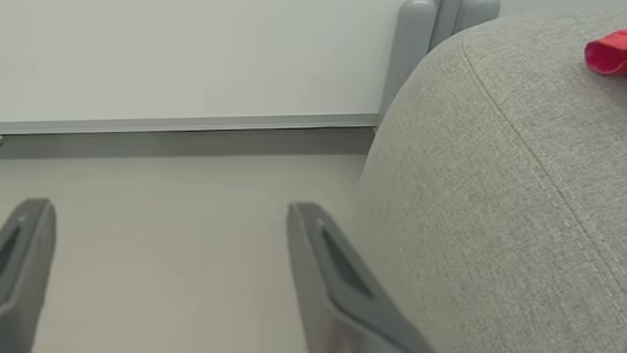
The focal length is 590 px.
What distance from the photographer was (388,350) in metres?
0.082

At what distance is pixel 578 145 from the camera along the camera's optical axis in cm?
33.4

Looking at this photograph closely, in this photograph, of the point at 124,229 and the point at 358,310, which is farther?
the point at 124,229

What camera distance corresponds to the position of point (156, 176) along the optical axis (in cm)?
77.8

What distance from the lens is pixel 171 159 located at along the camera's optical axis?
0.809m

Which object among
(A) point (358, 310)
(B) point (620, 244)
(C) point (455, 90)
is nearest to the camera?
(A) point (358, 310)

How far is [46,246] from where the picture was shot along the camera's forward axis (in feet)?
0.310

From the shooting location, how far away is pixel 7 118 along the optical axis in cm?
71.3

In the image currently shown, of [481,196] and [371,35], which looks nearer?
[481,196]

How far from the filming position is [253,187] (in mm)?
783

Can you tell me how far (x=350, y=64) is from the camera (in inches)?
29.46

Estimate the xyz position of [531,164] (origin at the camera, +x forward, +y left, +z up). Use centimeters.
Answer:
(34.0, -10.8, 0.6)

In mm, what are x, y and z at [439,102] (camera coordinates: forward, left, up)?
(415, -78, 48)

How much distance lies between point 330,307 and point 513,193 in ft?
0.874

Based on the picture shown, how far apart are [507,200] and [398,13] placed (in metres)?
0.423

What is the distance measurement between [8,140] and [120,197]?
23.2cm

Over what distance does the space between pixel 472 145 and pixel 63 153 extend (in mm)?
613

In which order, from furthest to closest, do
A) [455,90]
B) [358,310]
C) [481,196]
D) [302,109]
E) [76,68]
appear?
[302,109], [76,68], [455,90], [481,196], [358,310]

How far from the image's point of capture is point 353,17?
0.707 meters

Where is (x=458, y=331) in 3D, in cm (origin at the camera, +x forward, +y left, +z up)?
(33.7, -7.3, -8.1)

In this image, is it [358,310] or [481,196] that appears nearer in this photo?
[358,310]

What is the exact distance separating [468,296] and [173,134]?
23.67 inches

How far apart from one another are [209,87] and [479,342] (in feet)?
1.649
